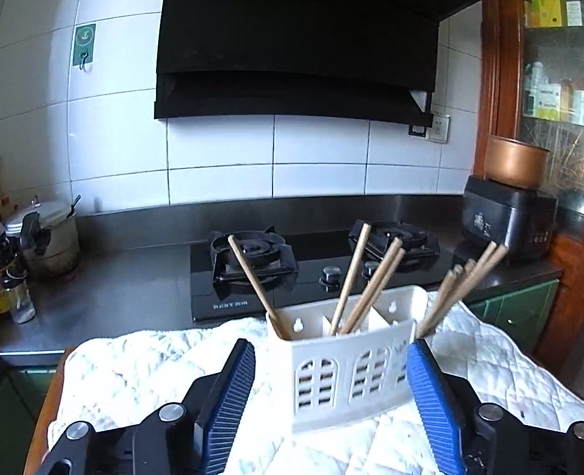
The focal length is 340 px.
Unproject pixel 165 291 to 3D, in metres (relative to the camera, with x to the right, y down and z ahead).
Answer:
(-0.290, 0.117, 0.725)

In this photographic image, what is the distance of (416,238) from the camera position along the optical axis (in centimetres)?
93.0

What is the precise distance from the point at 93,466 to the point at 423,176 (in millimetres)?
1312

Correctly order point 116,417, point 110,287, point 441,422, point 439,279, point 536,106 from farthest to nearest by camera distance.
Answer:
point 536,106
point 439,279
point 110,287
point 116,417
point 441,422

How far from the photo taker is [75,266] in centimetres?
82.0

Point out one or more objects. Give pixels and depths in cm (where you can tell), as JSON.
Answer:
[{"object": "white utensil caddy", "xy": [349, 383], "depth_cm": 33.4}, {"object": "black gas hob", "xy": [316, 268]}, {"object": "pot", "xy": [48, 235], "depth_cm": 69.8}, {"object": "rice cooker", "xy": [508, 224], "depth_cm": 85.5}, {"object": "range hood", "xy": [305, 16], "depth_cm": 82.7}, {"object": "wooden cabinet", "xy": [562, 70], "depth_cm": 81.6}]

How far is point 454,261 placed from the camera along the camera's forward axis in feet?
2.93

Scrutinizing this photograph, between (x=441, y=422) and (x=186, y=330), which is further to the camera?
(x=186, y=330)

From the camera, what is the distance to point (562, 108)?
85.6 cm

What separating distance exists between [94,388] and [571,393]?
2.362 ft

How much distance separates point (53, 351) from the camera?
19.38 inches

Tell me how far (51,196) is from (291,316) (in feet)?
3.12

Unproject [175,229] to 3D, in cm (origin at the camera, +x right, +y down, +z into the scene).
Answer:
(-35.8, -2.7, 100.0)

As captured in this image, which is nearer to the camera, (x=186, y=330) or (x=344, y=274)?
(x=186, y=330)

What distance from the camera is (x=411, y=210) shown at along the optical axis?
1.21 metres

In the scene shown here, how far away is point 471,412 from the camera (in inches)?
2.71

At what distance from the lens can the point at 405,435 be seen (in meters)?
0.33

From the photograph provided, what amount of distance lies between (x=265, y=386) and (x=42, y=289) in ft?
2.23
